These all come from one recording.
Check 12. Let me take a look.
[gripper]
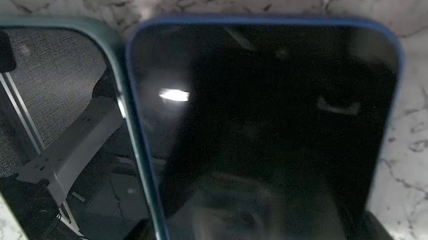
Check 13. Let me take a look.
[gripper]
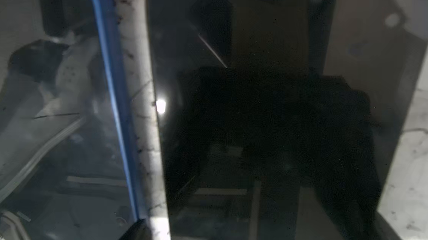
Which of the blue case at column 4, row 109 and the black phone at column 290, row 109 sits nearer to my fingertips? It's the black phone.
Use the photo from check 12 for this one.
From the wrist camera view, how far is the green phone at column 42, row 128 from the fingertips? Something like 0.077 meters.
